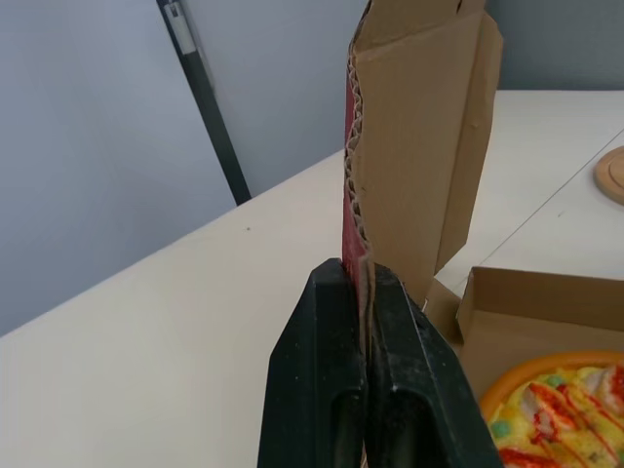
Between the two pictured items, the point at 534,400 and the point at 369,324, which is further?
the point at 534,400

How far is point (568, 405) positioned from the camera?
0.719 feet

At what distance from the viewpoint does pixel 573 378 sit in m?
0.232

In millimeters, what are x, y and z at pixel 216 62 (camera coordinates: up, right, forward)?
(336, -188, 748)

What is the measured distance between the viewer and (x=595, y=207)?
1.325ft

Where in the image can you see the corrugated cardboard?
(409, 146)

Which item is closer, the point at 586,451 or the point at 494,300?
the point at 586,451

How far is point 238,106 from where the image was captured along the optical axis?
2.604 feet

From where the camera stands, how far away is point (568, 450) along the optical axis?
0.202 m

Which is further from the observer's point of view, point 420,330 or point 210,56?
point 210,56

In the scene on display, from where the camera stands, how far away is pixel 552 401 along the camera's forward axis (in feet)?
0.732

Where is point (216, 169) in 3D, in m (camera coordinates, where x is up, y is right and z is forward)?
(0.135, -0.198, 0.796)

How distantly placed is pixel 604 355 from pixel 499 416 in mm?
83

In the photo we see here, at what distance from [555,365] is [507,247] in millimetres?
161

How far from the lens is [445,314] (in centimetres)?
30.8

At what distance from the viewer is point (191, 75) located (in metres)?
0.721

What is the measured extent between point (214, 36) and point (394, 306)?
79.7 cm
